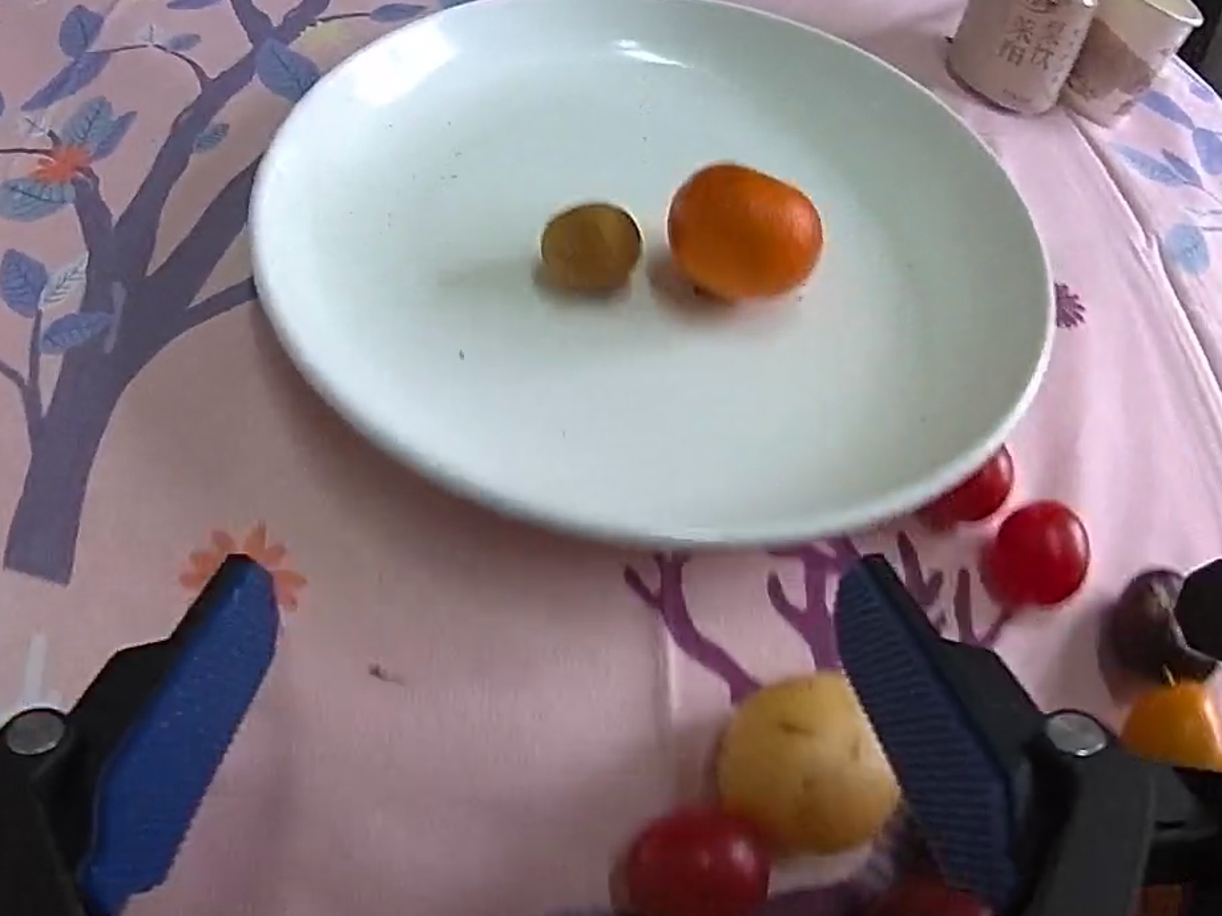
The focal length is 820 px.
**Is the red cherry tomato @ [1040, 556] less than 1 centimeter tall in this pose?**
Nope.

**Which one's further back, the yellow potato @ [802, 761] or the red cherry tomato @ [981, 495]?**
The red cherry tomato.

